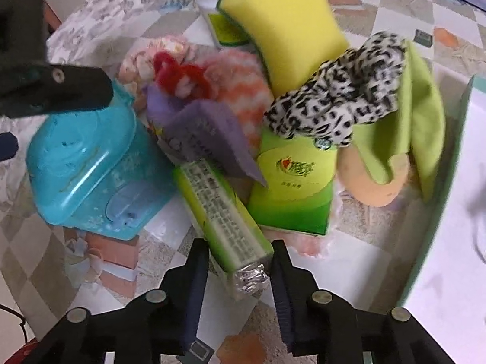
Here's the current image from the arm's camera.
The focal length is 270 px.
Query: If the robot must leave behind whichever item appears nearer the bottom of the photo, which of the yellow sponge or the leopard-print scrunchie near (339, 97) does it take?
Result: The yellow sponge
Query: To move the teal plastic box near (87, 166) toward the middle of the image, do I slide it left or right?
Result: Right
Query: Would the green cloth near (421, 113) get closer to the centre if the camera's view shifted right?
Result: Yes
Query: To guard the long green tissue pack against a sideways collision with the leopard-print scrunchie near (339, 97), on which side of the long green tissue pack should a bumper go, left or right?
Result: Right
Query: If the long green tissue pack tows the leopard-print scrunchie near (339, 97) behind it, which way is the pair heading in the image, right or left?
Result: Left
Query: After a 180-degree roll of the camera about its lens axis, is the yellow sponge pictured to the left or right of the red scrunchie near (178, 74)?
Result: Left
